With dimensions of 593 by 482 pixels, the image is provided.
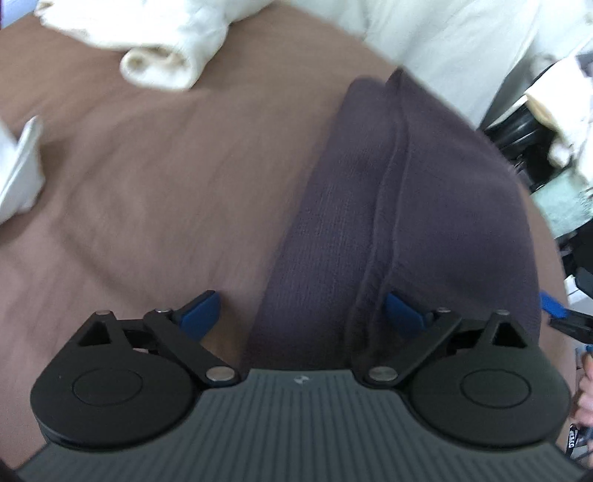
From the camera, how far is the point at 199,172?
0.17 meters

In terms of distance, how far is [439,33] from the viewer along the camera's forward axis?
0.53m

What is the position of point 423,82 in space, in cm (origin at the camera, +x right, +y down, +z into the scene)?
(36.2, -44.9, 65.7)

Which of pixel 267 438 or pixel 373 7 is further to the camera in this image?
pixel 373 7

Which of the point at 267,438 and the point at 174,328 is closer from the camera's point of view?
the point at 267,438

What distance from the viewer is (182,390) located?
52 millimetres

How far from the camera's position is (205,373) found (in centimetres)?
6.1

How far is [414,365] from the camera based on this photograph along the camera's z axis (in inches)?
2.47

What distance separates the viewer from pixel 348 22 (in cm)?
56.0

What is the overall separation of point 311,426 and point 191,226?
0.457ft

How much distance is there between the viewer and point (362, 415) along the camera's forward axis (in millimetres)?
47

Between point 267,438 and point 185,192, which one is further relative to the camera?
point 185,192

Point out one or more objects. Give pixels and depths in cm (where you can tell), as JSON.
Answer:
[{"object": "brown bed cover", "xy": [148, 193], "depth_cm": 15.5}, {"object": "rolled white garment", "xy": [156, 48]}, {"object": "dark purple knit sweater", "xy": [426, 208]}]

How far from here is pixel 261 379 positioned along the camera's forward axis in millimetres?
60

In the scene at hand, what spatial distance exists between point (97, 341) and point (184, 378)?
0.151 ft

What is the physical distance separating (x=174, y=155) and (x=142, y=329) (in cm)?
13.0

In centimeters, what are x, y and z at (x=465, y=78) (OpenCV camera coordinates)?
(50.2, -47.7, 62.0)

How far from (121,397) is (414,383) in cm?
6.9
